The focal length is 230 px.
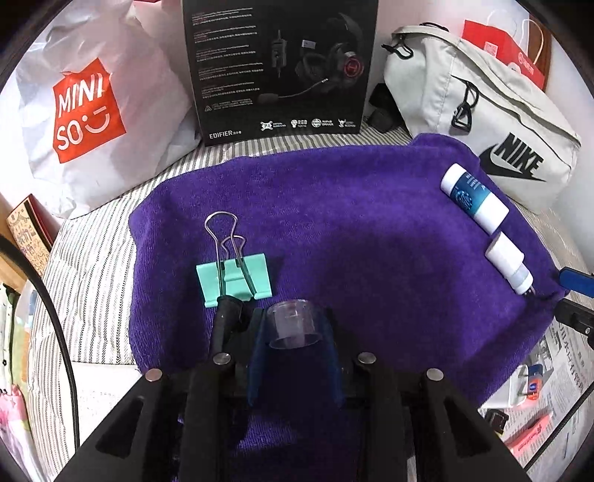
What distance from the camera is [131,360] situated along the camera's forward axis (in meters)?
0.112

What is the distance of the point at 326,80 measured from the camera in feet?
0.667

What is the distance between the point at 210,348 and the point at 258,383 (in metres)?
0.037

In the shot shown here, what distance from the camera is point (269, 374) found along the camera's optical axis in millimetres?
110

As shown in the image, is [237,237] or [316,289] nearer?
[316,289]

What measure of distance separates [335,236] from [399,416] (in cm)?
12.8

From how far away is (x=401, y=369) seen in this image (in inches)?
4.27

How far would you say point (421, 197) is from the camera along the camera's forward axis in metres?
0.190

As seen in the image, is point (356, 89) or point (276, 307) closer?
point (276, 307)

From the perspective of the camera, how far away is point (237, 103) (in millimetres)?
211

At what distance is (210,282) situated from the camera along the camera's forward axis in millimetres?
124

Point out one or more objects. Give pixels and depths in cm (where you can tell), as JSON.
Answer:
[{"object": "black headset box", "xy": [278, 66], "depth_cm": 18.2}, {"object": "small white dropper bottle", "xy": [508, 261]}, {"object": "clear plastic cap", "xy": [293, 324]}, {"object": "purple towel", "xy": [334, 222], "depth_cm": 16.9}, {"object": "mint green binder clip", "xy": [234, 278], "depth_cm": 12.6}, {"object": "white Miniso bag", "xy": [85, 111]}]

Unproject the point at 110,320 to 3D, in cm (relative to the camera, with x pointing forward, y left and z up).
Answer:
(12.6, 13.9, -4.8)

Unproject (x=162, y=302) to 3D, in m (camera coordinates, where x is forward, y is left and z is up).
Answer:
(0.106, 0.070, -0.024)

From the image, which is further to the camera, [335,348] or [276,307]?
[276,307]

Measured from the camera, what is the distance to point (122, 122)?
13.0cm

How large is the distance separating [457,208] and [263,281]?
7.97 inches

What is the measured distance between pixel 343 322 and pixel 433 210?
0.141 m
